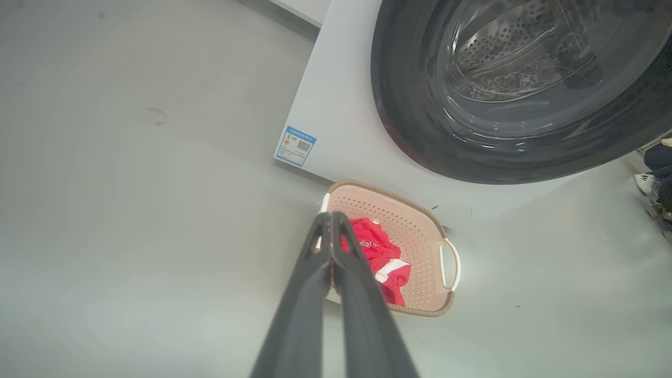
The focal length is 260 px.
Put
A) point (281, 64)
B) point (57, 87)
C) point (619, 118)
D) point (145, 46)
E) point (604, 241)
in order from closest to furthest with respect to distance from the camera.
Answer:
1. point (619, 118)
2. point (57, 87)
3. point (145, 46)
4. point (281, 64)
5. point (604, 241)

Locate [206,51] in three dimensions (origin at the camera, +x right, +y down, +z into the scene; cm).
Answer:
(-39.2, -45.4, 75.6)

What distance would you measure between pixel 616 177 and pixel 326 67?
225.5 centimetres

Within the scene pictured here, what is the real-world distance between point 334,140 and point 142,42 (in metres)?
0.614

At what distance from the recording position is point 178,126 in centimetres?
59.1

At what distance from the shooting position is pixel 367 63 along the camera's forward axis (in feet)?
1.338

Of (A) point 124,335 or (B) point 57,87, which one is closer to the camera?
(A) point 124,335

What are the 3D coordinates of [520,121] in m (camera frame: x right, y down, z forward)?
(0.295, -0.130, 0.405)

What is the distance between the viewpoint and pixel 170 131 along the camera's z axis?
1.894 ft

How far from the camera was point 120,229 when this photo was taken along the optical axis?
0.444 metres

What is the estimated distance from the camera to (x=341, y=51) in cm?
40.1

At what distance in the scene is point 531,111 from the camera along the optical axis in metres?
0.403

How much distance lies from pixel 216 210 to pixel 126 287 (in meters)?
0.200

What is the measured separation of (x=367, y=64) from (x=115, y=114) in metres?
0.548

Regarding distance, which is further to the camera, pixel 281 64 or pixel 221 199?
pixel 281 64

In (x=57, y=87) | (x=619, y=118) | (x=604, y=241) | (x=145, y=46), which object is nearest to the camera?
(x=619, y=118)

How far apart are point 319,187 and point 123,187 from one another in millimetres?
416

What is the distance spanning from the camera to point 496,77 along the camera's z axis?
41.2 centimetres

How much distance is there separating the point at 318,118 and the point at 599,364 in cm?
121.9

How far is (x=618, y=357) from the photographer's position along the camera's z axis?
2.900ft

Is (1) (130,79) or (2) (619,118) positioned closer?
(2) (619,118)

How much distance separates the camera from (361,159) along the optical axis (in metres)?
0.590

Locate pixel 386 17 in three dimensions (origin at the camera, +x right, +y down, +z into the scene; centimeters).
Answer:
(6.5, -24.3, 33.1)
